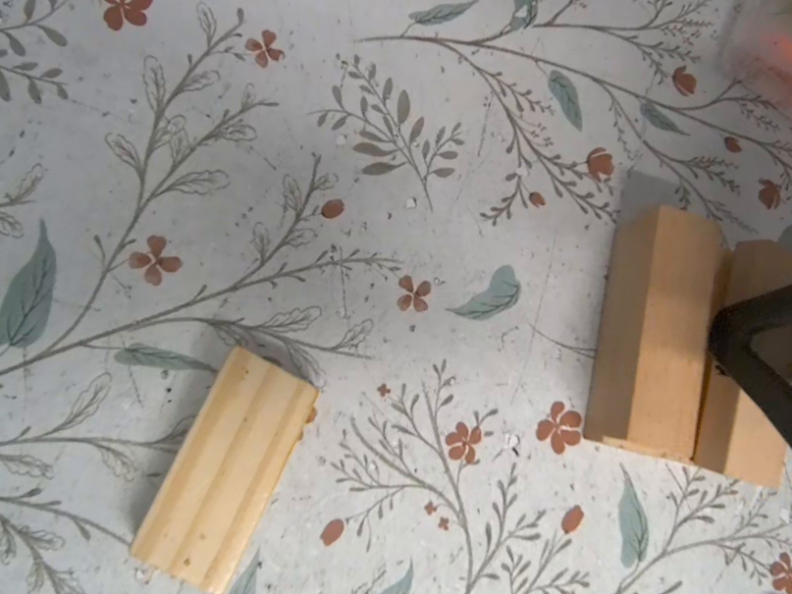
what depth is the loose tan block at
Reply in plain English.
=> It's roughly 0.191 metres from the lens.
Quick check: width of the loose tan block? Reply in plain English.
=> Probably around 0.029 metres.
